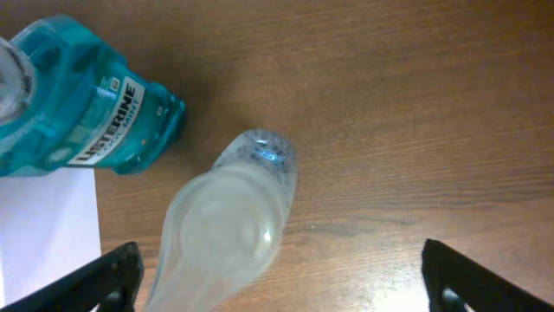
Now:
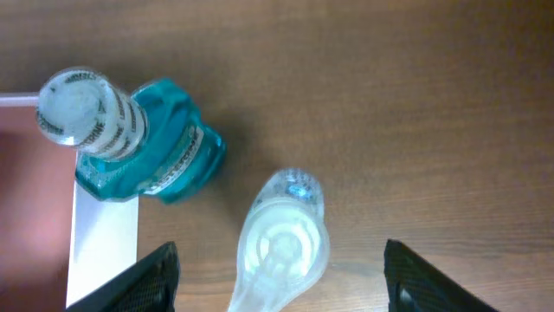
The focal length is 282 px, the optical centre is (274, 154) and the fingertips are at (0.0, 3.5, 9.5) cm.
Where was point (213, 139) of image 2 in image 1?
[162, 95]
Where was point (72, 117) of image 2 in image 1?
out of view
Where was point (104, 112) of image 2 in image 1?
out of view
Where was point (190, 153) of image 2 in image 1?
[126, 113]
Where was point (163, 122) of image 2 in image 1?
[60, 72]
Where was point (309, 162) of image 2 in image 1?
[281, 116]
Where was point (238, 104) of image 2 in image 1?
[196, 55]
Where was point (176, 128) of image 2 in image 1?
[88, 81]
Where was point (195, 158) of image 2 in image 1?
[137, 118]
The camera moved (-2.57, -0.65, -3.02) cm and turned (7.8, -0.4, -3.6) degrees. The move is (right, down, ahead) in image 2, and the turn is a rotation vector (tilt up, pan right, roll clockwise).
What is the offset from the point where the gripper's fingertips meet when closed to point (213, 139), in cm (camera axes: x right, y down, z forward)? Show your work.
Same point in image 1: (162, 95)
Lens distortion: small
Without the rotation = (162, 95) rotated by (-7.8, 0.4, 3.6) degrees = (169, 128)
Disparity in x = 169 - 213 = -44 px
Pixels from centre = 169 - 274 = -105 px
Depth = (focal length × move right - pixels from centre × move ahead) / disparity = (282 × (-2.57) - (-105) × (-3.02)) / (-44) = (-724.74 - 317.1) / (-44) = -1041.84 / (-44) = 23.7 cm
Right of the camera = (x - centre x) × depth / focal length = (213 - 274) × 23.7 / 282 = -5.1 cm
Down from the camera = (y - centre y) × depth / focal length = (139 - 154) × 23.7 / 282 = -1.3 cm
From the fingertips = (right, down, depth) - fingertips = (-5.1, -1.3, 23.7) - (0.0, 3.5, 9.5) = (-5.1, -4.8, 14.2) cm
If I closed now, would that point be between the fingertips? no
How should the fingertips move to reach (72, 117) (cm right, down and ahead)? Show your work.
Same point in image 1: out of view, so can't triangulate
Estimated depth ≈ 10.5 cm
Right of the camera = (x - centre x) × depth / focal length = (72 - 274) × 10.5 / 282 = -7.5 cm
Down from the camera = (y - centre y) × depth / focal length = (117 - 154) × 10.5 / 282 = -1.4 cm
From the fingertips = (right, down, depth) - fingertips = (-7.5, -1.4, 10.5) - (0.0, 3.5, 9.5) = (-7.5, -4.9, 1.0) cm
If I closed now, would that point be between the fingertips? no
